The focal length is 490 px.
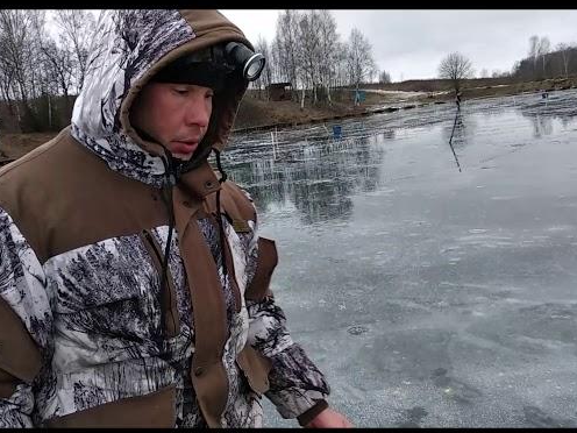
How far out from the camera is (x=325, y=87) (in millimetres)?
55649

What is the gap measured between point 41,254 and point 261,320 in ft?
2.51

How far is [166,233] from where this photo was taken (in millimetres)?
1240

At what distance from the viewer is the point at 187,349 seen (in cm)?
124

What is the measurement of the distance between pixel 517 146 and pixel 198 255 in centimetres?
1344

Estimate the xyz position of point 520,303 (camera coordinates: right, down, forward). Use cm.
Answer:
(207, 78, 442)

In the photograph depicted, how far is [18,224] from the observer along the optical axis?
1048 mm

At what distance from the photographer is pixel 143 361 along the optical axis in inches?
47.0

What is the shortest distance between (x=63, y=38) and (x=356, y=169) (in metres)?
26.8

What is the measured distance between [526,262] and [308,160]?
12069mm

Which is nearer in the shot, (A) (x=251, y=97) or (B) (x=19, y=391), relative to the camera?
(B) (x=19, y=391)

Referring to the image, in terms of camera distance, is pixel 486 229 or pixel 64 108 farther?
pixel 64 108

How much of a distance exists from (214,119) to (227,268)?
21.0 inches

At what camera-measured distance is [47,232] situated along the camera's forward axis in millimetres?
1082

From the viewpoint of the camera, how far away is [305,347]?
406 centimetres

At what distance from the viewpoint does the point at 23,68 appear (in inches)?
1283

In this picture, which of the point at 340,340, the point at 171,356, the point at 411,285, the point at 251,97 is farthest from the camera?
the point at 251,97

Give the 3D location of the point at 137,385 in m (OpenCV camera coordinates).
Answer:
(-0.37, 0.42, 1.18)

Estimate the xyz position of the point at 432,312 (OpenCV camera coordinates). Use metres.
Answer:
(1.30, 0.87, 4.46)

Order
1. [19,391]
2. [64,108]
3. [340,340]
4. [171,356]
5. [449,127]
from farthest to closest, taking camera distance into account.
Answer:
[64,108] > [449,127] > [340,340] > [171,356] > [19,391]

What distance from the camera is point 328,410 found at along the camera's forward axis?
1.67 metres

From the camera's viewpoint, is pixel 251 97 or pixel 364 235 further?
pixel 251 97

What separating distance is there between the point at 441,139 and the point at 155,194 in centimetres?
1849
